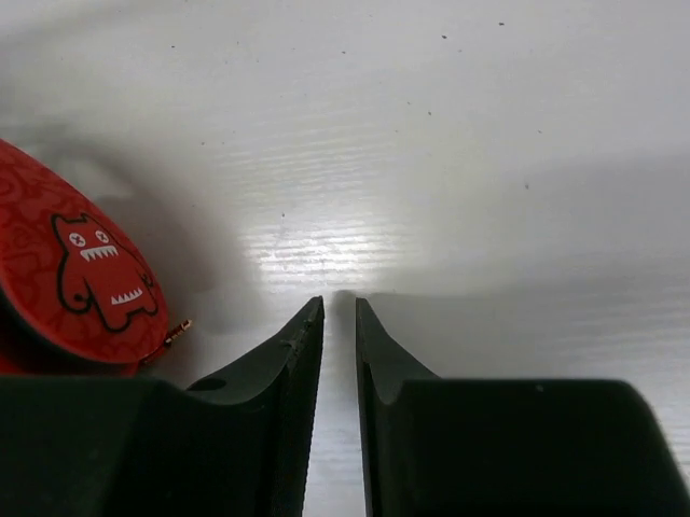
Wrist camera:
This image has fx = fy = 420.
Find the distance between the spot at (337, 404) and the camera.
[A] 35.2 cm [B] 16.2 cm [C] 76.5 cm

B

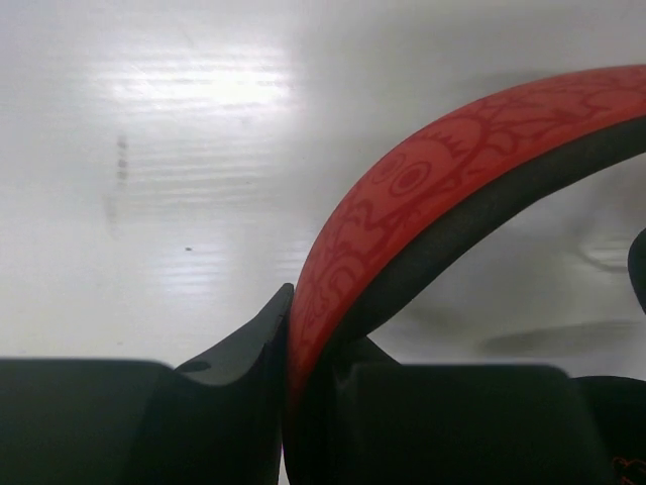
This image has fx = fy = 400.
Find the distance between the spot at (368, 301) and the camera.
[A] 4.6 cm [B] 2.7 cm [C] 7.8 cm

C

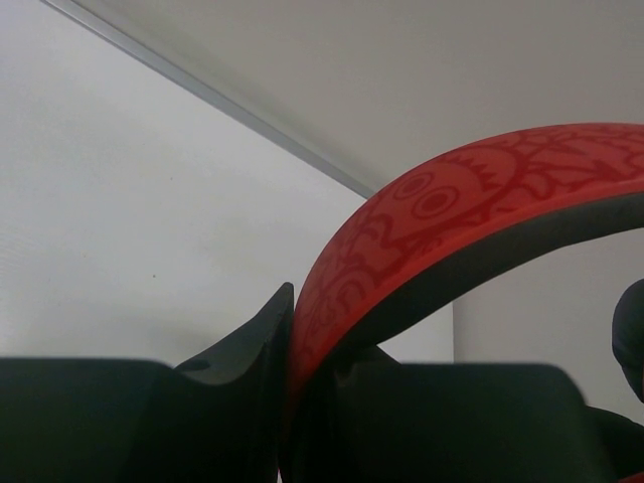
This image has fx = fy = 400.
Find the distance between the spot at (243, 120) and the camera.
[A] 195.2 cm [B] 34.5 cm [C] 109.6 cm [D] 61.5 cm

D

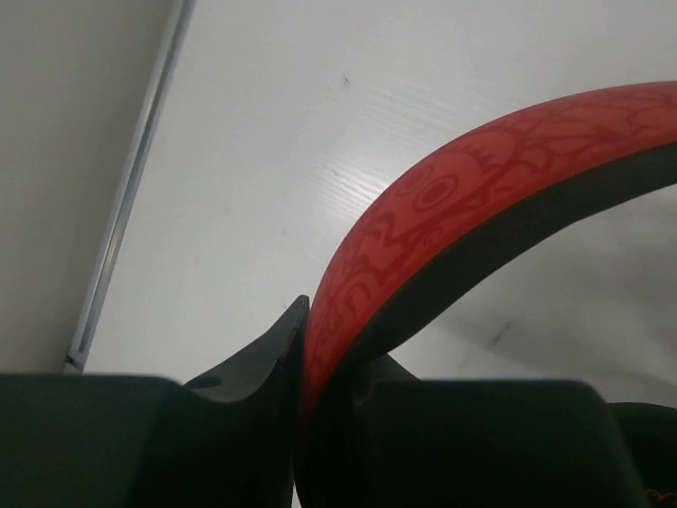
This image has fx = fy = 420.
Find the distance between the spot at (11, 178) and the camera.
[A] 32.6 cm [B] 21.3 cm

A

